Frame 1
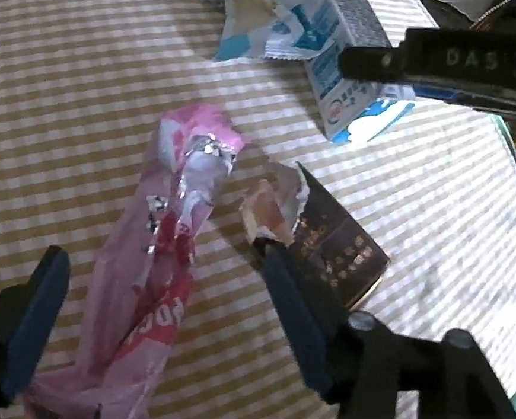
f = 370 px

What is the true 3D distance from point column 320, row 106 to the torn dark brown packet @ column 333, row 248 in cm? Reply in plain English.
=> Estimated: 9.5 cm.
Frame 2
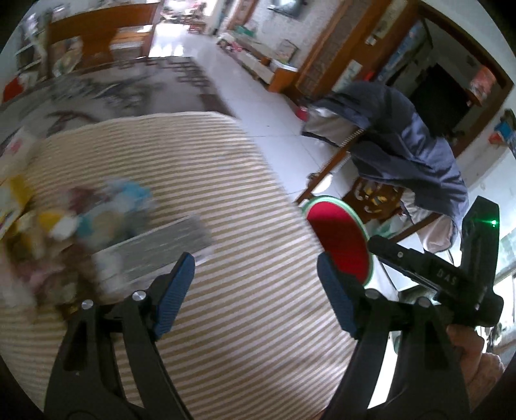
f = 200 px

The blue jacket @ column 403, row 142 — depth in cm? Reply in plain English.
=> 41.9 cm or so.
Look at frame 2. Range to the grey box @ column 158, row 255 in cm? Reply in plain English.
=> Estimated at 15.0 cm.
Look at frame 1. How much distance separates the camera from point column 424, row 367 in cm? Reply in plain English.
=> About 7.4 cm.
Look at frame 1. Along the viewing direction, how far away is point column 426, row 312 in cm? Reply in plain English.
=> It's about 22.0 cm away.
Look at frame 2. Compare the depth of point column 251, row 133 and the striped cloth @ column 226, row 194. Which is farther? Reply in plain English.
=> Probably point column 251, row 133.
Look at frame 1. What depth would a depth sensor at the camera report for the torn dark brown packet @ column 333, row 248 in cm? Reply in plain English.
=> Roughly 17.8 cm.
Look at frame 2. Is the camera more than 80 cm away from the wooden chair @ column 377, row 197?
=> No.
